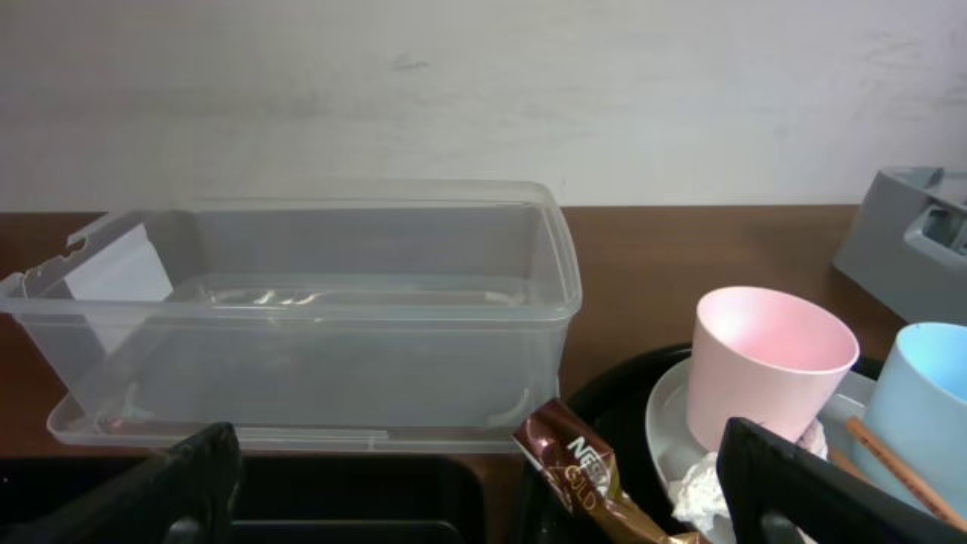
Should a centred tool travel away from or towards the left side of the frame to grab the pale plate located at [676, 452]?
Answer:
Away from.
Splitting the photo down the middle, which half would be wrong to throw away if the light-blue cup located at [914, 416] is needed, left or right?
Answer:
Right.
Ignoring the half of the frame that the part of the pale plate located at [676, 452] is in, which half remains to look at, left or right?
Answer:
Left.
